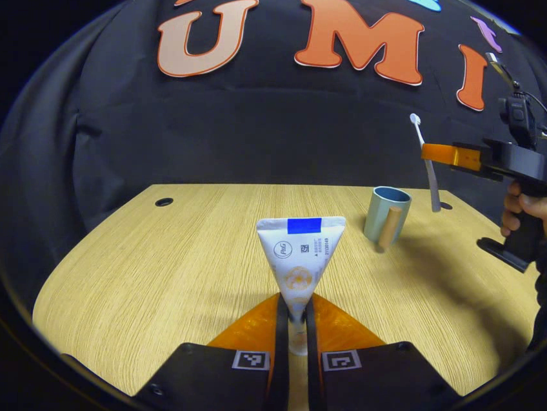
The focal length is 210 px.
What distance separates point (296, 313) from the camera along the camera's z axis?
0.11 metres

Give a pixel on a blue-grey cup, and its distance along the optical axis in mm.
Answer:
[381, 212], 386 mm

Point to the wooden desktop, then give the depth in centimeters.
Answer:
[142, 278], 30.9 centimeters

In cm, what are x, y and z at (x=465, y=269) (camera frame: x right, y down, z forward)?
(42.2, 16.8, 28.8)

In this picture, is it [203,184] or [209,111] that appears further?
[203,184]

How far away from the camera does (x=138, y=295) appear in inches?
10.71

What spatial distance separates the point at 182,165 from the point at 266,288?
2.074ft

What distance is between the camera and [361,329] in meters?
0.08

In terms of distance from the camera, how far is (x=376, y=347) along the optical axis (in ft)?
0.20

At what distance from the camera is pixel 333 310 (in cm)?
10.7

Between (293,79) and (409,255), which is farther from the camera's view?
(293,79)

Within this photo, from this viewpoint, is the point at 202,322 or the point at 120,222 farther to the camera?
the point at 120,222

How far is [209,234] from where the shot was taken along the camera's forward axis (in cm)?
45.1

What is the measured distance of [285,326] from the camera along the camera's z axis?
0.09 m

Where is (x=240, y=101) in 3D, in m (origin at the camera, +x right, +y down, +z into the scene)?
(-0.112, -0.372, 0.573)

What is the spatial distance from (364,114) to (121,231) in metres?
0.83

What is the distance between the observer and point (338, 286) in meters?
0.31

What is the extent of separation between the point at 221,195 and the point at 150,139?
395 mm

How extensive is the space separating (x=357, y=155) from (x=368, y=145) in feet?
0.20

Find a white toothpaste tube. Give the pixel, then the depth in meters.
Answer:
(301, 252), 0.105 meters

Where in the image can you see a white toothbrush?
(433, 188)
